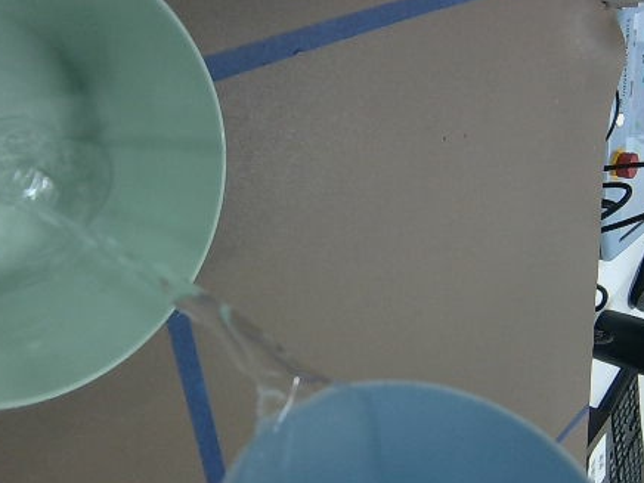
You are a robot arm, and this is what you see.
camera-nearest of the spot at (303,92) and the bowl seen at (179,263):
the bowl seen at (179,263)
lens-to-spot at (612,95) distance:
52.5 centimetres
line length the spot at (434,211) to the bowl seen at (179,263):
20.7 centimetres
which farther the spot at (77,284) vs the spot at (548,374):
the spot at (548,374)
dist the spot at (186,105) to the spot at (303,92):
9.7 centimetres
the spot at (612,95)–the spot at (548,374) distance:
22.9 centimetres
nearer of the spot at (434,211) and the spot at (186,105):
the spot at (186,105)
